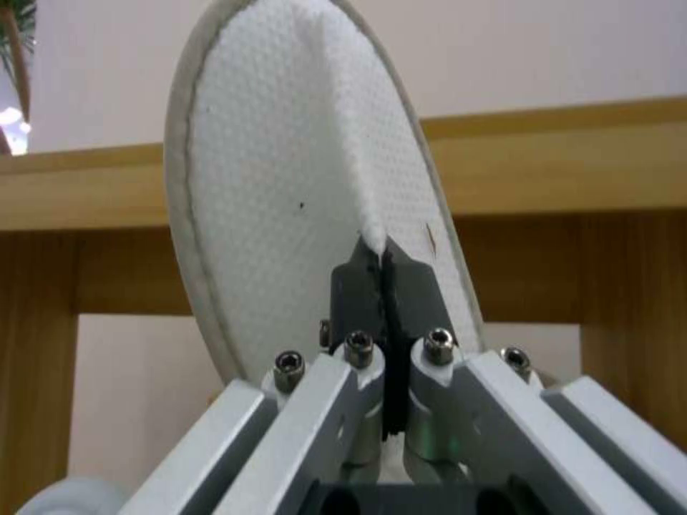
Input: Next: the point at (x=27, y=254) or the point at (x=613, y=282), which is closer to the camera?
[A] the point at (x=27, y=254)
[B] the point at (x=613, y=282)
Output: [B]
Input: Report the depth value at the point at (x=151, y=265).
[A] 92.6 cm
[B] 63.3 cm
Output: [A]
Input: In the actual world, the point at (x=610, y=195) is how far from the point at (x=27, y=254)?
[A] 234.3 cm
[B] 58.1 cm
[C] 116.7 cm
[D] 470.7 cm
Output: [C]
Input: Depth to the point at (x=610, y=195), please.
[A] 39.1 cm
[B] 19.2 cm
Output: [A]
